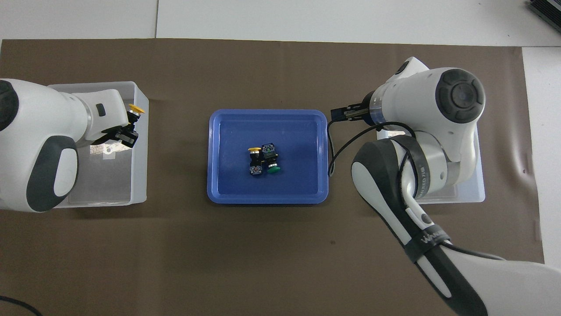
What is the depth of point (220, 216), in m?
0.856
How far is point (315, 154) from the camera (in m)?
0.880
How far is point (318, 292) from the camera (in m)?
0.830
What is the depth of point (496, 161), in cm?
88.5
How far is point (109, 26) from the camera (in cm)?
93.8
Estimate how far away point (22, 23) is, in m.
0.937
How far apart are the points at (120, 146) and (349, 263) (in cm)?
73.6
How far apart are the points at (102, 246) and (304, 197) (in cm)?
57.6
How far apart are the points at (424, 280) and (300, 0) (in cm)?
91.6
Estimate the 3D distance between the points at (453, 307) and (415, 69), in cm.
37.8
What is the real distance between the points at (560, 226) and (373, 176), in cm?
81.4
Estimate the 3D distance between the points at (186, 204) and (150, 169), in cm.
14.4
